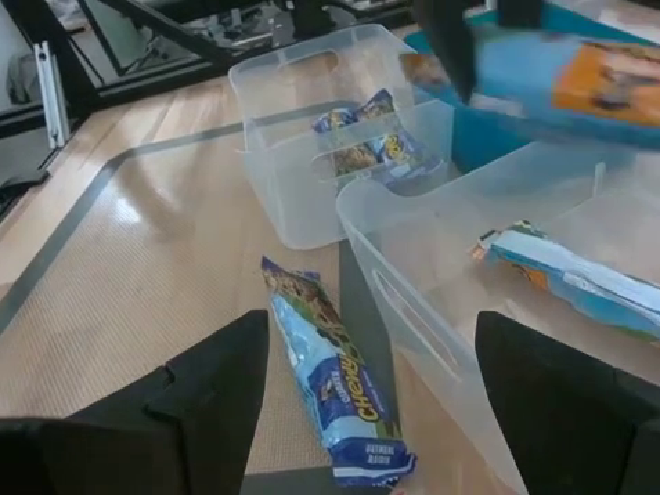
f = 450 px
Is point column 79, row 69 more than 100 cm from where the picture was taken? No
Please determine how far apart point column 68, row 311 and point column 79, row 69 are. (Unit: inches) 19.0 in
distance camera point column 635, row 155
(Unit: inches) 11.3 in
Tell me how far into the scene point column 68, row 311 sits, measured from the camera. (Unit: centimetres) 31.7 cm
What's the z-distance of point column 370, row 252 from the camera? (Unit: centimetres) 17.8 cm
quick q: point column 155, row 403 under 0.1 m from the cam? Yes
